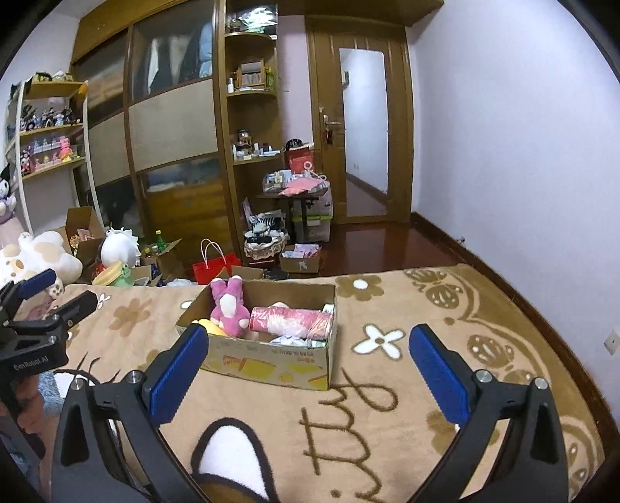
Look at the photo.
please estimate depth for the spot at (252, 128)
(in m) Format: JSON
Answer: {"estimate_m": 1.43}
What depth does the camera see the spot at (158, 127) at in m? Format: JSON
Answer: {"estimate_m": 1.12}
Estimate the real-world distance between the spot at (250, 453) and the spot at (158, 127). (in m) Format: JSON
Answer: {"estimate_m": 1.65}
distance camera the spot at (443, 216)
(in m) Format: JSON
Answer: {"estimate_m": 1.71}
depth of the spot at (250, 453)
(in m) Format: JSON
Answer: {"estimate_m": 0.24}
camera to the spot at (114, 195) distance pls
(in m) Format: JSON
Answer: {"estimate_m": 1.35}
